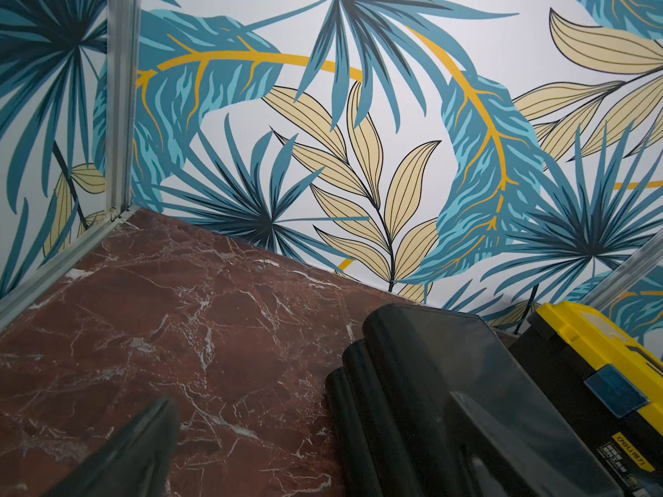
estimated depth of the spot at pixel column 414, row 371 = 0.294 m
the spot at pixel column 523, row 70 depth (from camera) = 0.535 m
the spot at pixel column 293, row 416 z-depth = 0.372 m
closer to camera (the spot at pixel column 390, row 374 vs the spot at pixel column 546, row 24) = the spot at pixel column 390, row 374
